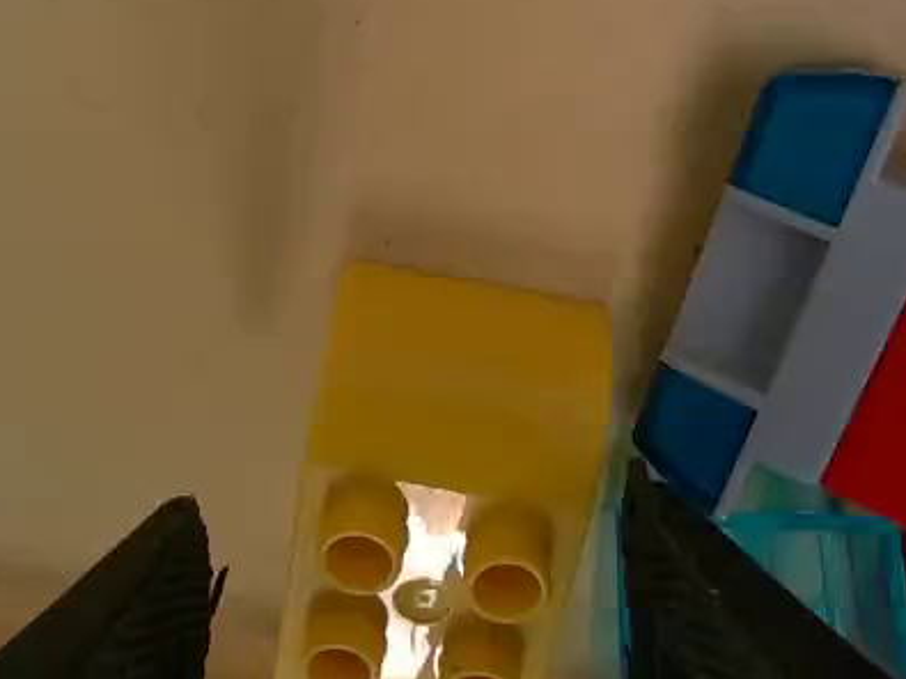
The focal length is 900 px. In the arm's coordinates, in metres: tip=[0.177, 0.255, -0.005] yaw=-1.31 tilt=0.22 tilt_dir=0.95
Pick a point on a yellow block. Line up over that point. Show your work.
Yellow block: pixel (466, 379)
Spot straight below the gripper: (421, 517)
Offset right in the image ≈ 0.005 m
Offset up in the image ≈ 0.014 m
Image right, in the arm's axes = (cos(yaw), sin(yaw)) = (cos(-1.31), sin(-1.31)) = (0.258, -0.966)
Image up, in the arm's axes = (-sin(yaw), cos(yaw)) = (0.966, 0.258)
Move = offset right × image right + offset up × image up = 0.005 × (0.258, -0.966) + 0.014 × (0.966, 0.258) = (0.015, -0.001) m
Target = tip + move = (0.177, 0.255) + (0.015, -0.001) = (0.192, 0.254) m
Distance to move = √(0.015² + (-0.001)²) = 0.015 m
Already lined up (within 0.02 m)? 0.015 < 0.02, so yes
